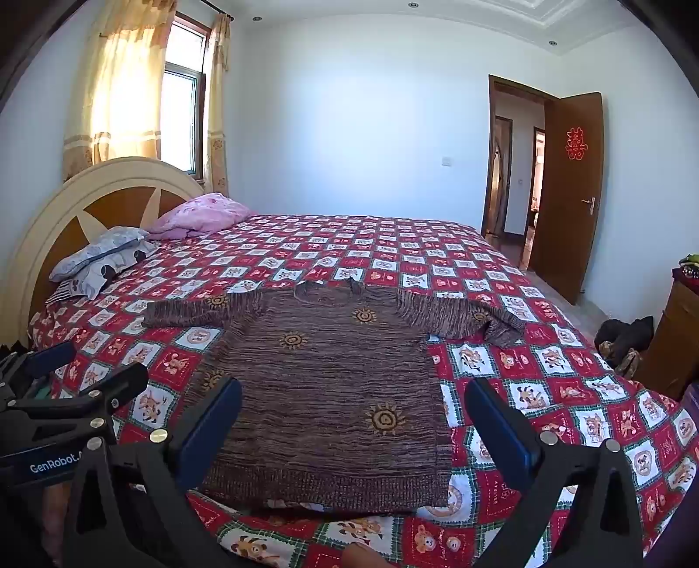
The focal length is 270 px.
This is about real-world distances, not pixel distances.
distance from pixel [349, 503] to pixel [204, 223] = 1323 mm.
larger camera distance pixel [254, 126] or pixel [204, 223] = Pixel [254, 126].
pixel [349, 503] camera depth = 246 mm.
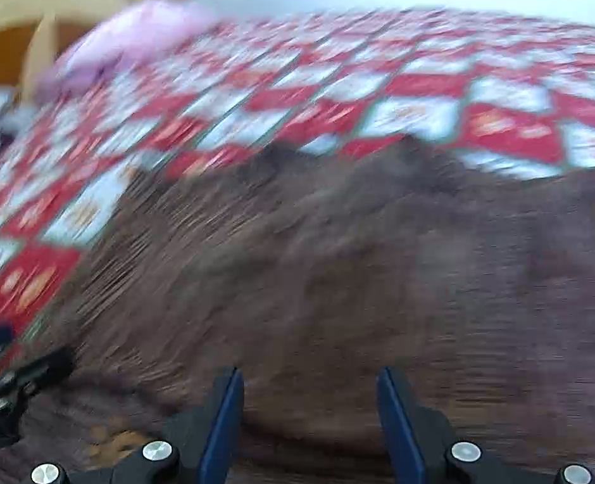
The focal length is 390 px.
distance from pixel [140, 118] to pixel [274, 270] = 435 mm.
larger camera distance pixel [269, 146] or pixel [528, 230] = Pixel [269, 146].
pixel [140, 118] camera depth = 516 mm.
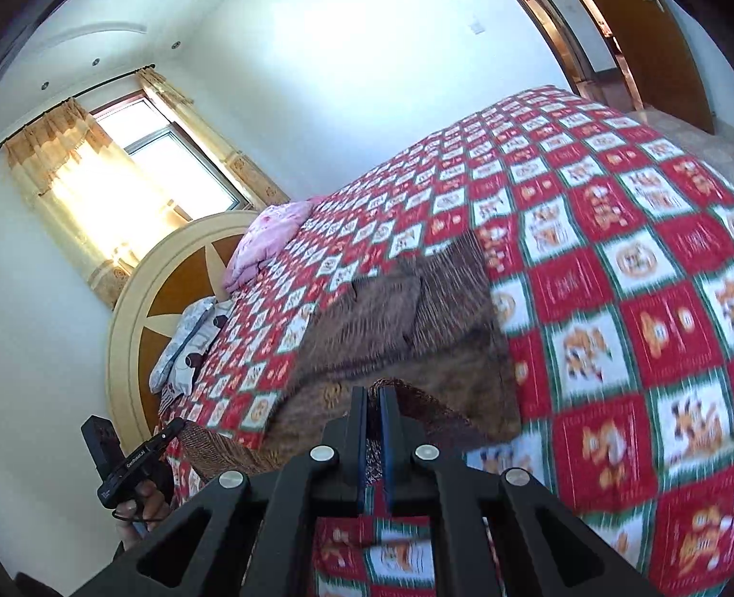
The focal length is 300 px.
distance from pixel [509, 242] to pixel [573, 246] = 109 mm.
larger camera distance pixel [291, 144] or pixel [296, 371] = Pixel [291, 144].
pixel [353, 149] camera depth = 1919 mm.
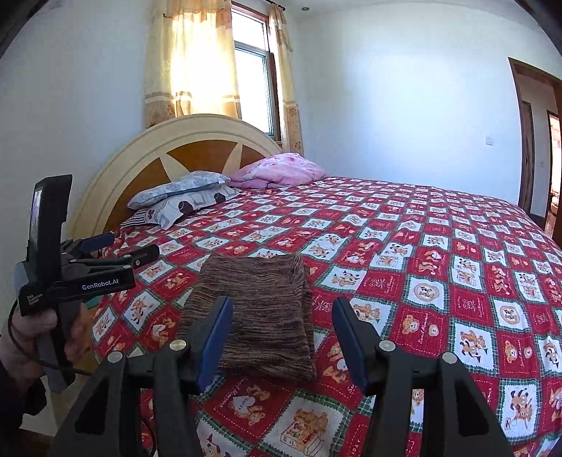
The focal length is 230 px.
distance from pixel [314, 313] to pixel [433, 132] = 2037 mm.
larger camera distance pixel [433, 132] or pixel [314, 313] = Pixel [433, 132].
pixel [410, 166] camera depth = 1728 mm.
